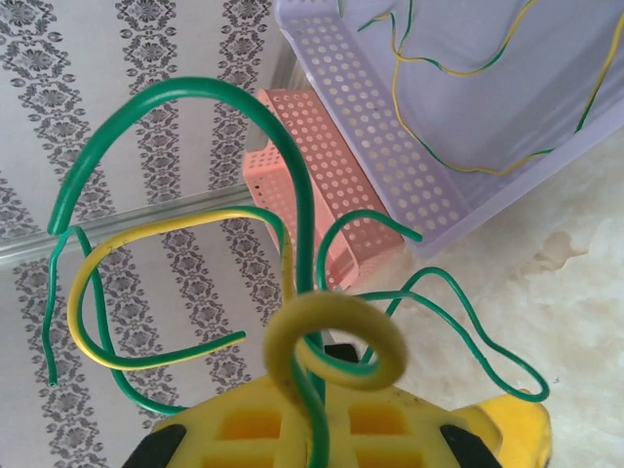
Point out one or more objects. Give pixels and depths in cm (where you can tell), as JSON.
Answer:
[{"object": "lavender basket", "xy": [380, 127], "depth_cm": 40.2}, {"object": "loose yellow-green cable", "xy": [458, 72]}]

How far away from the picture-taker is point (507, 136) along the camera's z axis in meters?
0.324

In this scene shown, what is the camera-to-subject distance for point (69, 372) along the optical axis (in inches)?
26.50

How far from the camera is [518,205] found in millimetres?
336

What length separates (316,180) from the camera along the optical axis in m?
0.473

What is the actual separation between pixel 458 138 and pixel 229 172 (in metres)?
0.584

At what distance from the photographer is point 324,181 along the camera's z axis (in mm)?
477

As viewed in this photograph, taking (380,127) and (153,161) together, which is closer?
(380,127)

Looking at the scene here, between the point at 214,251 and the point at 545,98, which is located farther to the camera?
the point at 214,251

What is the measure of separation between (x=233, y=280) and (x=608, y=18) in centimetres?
73.4

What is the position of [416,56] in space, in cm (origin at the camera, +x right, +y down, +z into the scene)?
(10.5, -18.3, 38.2)

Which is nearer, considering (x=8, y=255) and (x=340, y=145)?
(x=340, y=145)

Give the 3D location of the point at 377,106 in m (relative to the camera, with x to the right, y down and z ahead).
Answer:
(0.071, -0.142, 0.414)

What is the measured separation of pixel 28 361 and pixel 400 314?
641 millimetres

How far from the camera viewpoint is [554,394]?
35.9 cm

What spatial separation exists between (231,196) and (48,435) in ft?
1.851

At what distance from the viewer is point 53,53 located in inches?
18.26

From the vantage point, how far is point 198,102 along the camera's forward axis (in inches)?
25.04
